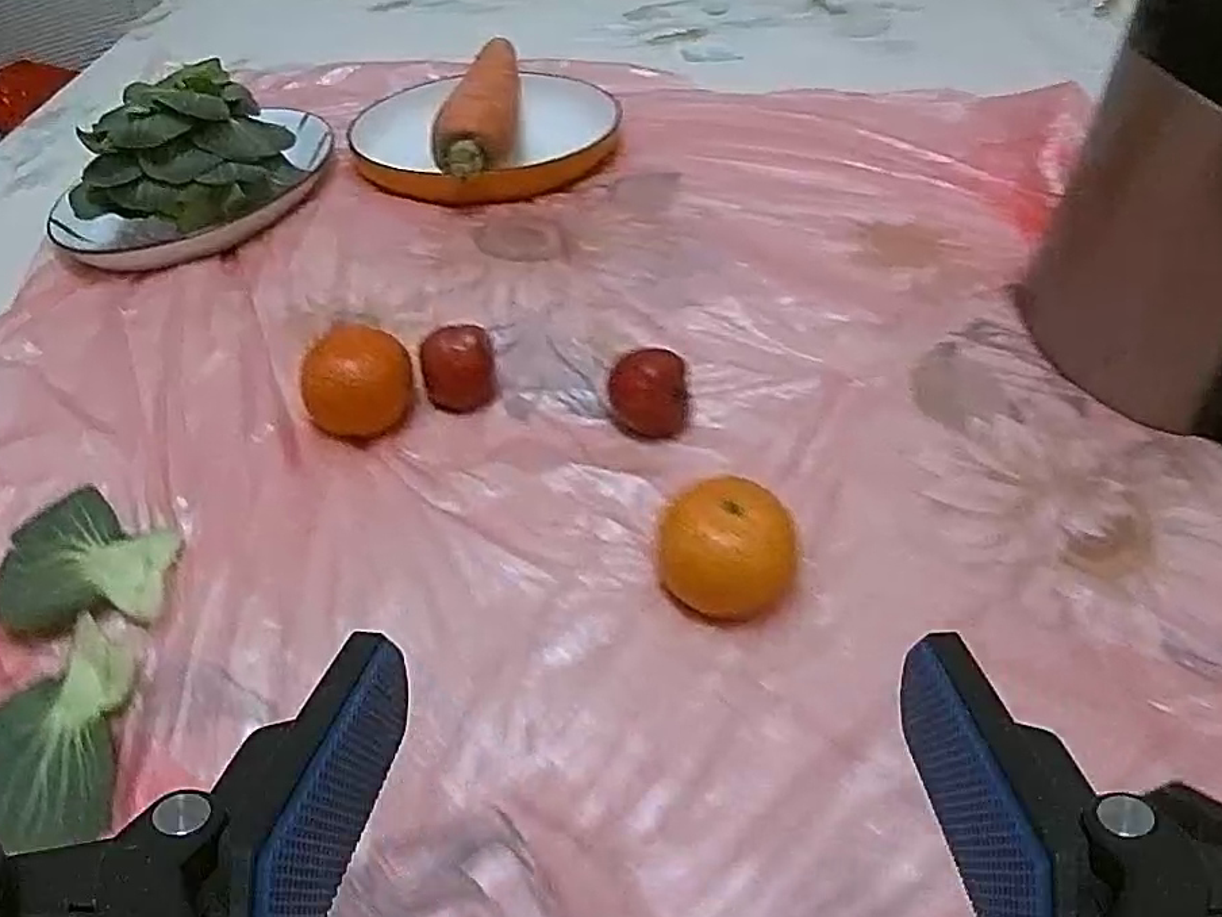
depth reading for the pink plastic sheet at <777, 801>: 0.203 m
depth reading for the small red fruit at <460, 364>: 0.312 m
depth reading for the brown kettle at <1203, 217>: 0.288 m
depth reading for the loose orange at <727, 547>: 0.241 m
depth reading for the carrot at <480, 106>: 0.437 m
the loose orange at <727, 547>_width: 0.044 m
